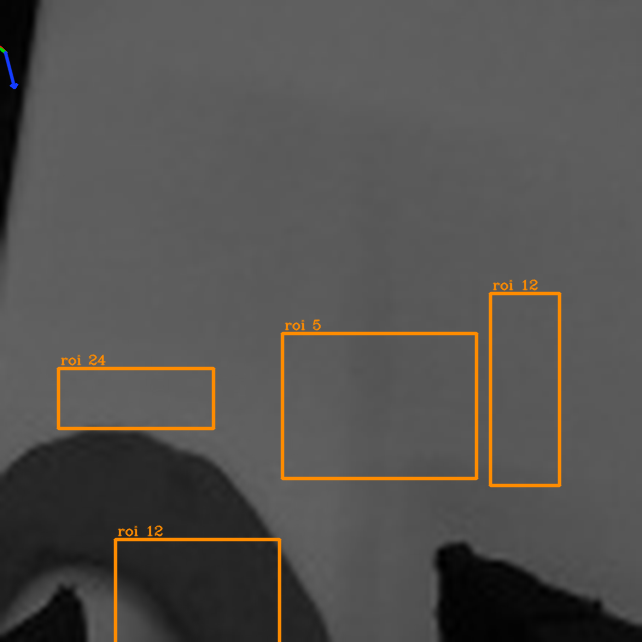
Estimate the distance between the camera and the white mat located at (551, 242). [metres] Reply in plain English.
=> The camera depth at the white mat located at (551, 242) is 0.254 meters.
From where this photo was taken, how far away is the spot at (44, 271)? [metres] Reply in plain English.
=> The distance between the lens and the spot at (44, 271) is 0.225 meters.
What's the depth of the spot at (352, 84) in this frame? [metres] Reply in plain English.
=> From the viewpoint of this photo, the spot at (352, 84) is 0.255 meters away.
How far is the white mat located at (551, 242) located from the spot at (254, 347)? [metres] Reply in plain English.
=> In the real scene, the white mat located at (551, 242) and the spot at (254, 347) are separated by 0.084 meters, point to point.
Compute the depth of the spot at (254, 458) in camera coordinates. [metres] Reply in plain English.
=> The camera depth at the spot at (254, 458) is 0.223 meters.
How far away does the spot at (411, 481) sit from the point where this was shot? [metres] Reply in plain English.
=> The depth of the spot at (411, 481) is 0.229 meters.
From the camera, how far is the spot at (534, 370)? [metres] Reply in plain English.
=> From where the picture was taken, the spot at (534, 370) is about 0.244 meters away.
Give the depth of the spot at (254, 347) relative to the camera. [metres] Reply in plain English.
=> The image puts the spot at (254, 347) at a depth of 0.231 meters.
